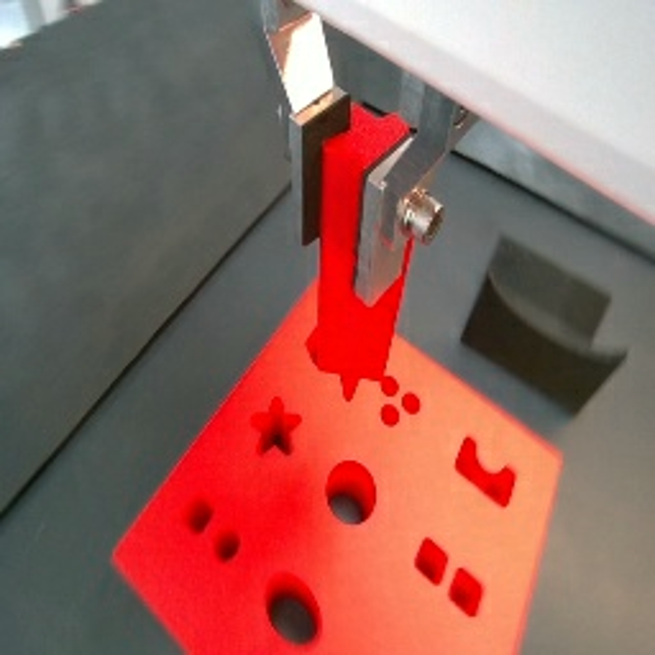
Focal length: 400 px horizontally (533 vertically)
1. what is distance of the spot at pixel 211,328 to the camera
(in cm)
40.4 cm
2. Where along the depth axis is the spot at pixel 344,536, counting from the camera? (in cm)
26.9 cm
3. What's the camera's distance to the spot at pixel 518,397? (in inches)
15.2 in
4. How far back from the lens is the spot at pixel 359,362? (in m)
0.193 m
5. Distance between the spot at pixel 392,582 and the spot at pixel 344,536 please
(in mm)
38 mm
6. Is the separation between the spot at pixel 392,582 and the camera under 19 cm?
no
